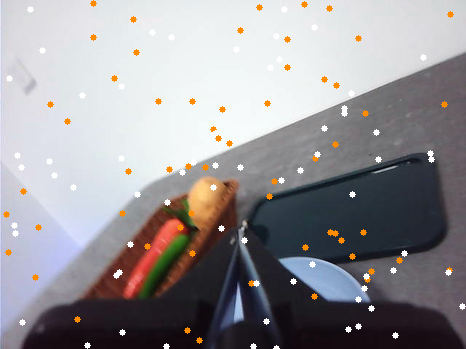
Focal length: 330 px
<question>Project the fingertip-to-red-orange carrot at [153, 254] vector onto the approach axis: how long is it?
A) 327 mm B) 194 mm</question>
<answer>A</answer>
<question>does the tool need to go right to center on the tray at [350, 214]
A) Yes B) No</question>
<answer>A</answer>
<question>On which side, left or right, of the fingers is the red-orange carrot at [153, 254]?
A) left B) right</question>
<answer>A</answer>
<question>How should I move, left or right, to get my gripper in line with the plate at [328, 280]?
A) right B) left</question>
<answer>A</answer>
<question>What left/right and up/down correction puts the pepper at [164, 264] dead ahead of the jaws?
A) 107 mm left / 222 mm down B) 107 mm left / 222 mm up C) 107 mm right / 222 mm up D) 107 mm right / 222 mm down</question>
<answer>A</answer>
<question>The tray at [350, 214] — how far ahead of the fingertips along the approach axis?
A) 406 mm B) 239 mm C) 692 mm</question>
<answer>B</answer>
